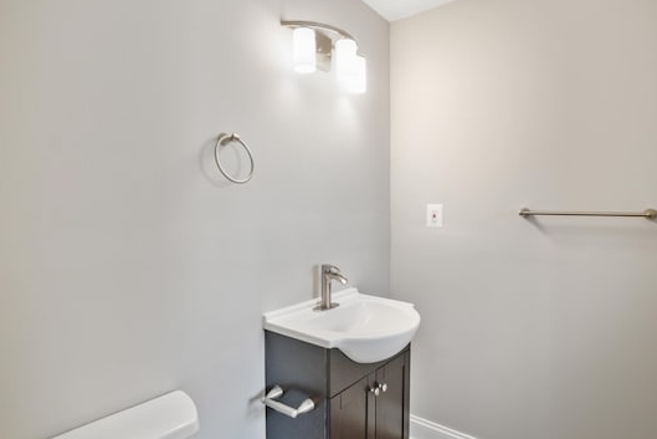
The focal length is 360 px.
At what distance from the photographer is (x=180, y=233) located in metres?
1.11

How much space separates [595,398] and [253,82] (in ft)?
6.42

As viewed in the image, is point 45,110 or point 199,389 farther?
point 199,389

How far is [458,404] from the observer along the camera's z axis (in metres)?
1.95

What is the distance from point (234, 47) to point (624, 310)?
1875 mm

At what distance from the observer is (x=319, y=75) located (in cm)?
160

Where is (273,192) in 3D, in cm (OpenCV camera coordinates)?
(-22, -11, 142)

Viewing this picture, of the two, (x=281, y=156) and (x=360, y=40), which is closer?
(x=281, y=156)

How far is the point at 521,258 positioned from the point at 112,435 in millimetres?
1741

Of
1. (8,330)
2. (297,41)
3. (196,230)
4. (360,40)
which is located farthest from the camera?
(360,40)

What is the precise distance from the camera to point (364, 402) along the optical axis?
1387 mm

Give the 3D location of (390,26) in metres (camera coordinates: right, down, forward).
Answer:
(0.36, -1.13, 2.10)

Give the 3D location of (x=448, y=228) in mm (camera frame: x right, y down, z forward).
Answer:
(649, 47, 1945)

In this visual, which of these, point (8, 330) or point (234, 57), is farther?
point (234, 57)

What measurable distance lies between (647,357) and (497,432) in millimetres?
760

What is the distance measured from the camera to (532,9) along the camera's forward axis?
1.68m

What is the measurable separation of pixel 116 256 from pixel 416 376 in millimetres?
1770

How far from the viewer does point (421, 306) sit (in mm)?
2057

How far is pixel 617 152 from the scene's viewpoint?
4.97 ft

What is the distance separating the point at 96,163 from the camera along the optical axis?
0.93 m

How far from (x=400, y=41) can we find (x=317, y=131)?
90cm

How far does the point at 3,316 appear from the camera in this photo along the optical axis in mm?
787

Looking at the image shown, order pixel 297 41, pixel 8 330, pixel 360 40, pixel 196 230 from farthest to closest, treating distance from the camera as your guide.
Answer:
pixel 360 40 > pixel 297 41 > pixel 196 230 > pixel 8 330
